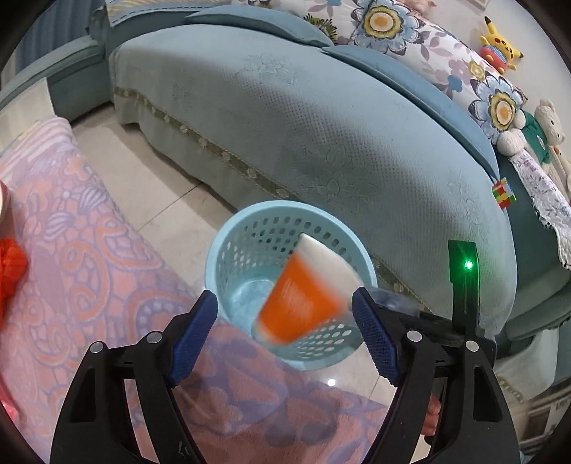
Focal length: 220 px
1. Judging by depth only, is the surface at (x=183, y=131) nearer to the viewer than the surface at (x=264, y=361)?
No.
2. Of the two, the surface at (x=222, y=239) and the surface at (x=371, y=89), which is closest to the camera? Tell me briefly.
That's the surface at (x=222, y=239).
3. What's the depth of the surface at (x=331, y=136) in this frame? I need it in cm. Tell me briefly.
It's about 32.1cm away.
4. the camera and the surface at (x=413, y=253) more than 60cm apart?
No.
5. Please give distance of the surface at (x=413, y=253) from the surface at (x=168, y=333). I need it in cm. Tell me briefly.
Roughly 41.8cm in a straight line.
